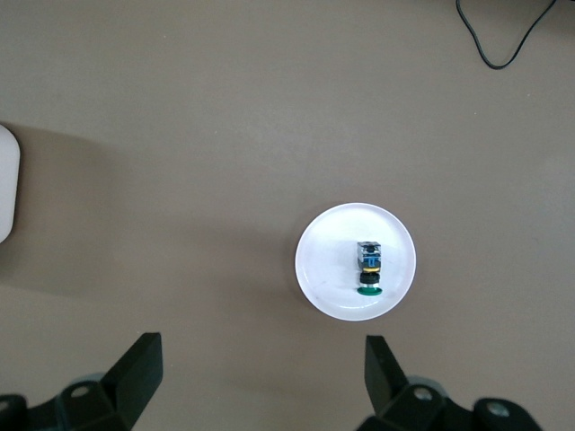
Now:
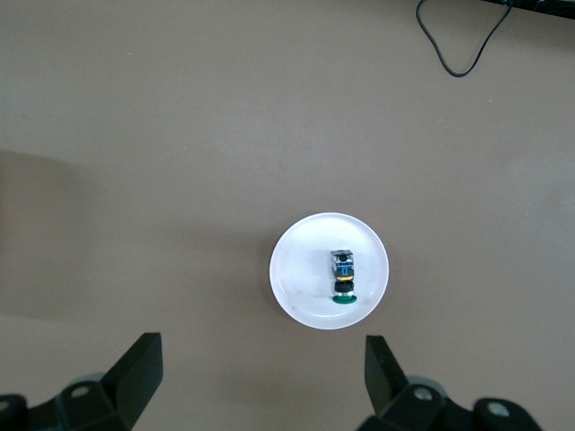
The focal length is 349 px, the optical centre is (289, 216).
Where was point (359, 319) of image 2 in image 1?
[383, 312]
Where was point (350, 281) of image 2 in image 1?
[377, 273]
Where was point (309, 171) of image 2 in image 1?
[339, 161]
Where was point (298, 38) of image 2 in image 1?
[334, 25]
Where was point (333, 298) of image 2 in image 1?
[358, 289]
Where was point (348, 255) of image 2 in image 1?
[375, 246]
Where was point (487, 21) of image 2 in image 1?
[530, 12]
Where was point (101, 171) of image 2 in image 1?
[132, 152]
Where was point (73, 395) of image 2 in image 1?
on the gripper
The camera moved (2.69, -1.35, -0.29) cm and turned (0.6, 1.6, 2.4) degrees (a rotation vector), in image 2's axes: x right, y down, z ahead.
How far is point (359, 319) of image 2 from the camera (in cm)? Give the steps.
In image 1: (383, 312)
Lens distortion: small
Corrected for the turn = (383, 312) rotated by (-0.6, -1.6, -2.4) degrees = (377, 311)
Parallax in x = 377 - 359 = 18 px
Pixels from centre = 377 - 289 = 88 px
Depth = (focal length * move right - pixels from centre * move ahead) / parallax = (349 * 2.69 - 88 * (-0.29)) / 18 = (938.81 - (-25.52)) / 18 = 964.33 / 18 = 53.6 cm
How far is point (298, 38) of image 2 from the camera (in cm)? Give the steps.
In image 1: (334, 25)
Lens distortion: small
Corrected for the turn = (334, 25) rotated by (-0.6, -1.6, -2.4) degrees = (316, 29)
Parallax in x = 316 - 298 = 18 px
Pixels from centre = 316 - 289 = 27 px
Depth = (focal length * move right - pixels from centre * move ahead) / parallax = (349 * 2.69 - 27 * (-0.29)) / 18 = (938.81 - (-7.83)) / 18 = 946.64 / 18 = 52.6 cm
